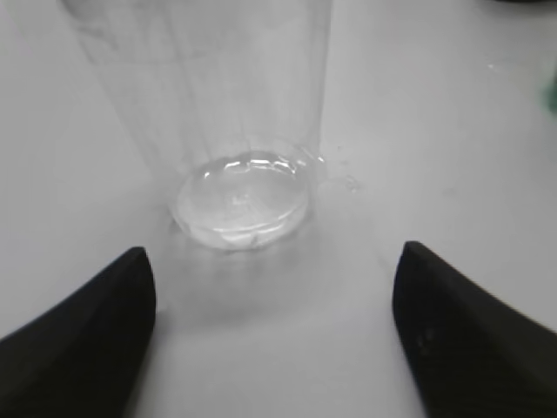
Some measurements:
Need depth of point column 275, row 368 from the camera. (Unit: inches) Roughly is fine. 4
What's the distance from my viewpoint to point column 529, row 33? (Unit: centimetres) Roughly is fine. 22
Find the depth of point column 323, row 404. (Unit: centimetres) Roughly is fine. 10
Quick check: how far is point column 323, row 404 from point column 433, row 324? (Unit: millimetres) 33
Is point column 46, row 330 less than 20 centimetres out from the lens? yes
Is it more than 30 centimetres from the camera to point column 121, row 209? no
